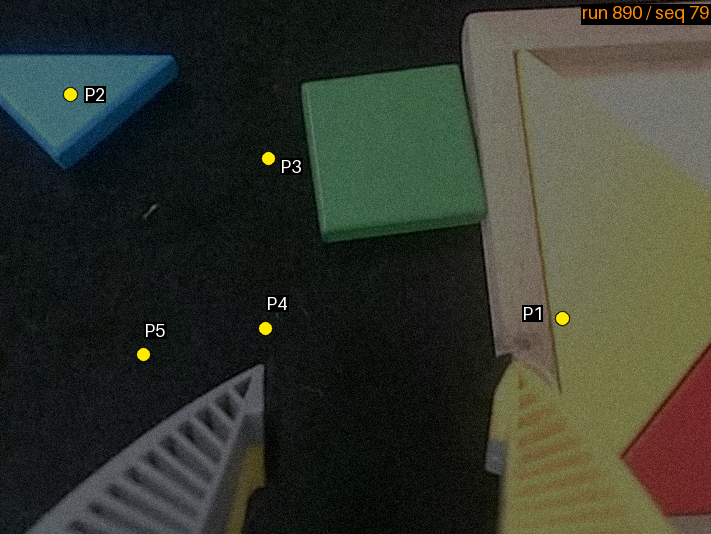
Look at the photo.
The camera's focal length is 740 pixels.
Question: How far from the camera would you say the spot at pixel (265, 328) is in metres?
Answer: approximately 0.154 m

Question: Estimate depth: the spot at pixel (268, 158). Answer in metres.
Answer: approximately 0.163 m

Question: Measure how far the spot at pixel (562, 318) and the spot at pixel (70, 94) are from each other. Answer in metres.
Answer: approximately 0.114 m

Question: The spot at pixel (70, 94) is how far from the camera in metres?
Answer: approximately 0.156 m

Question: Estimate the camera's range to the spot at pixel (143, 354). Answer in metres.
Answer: approximately 0.151 m

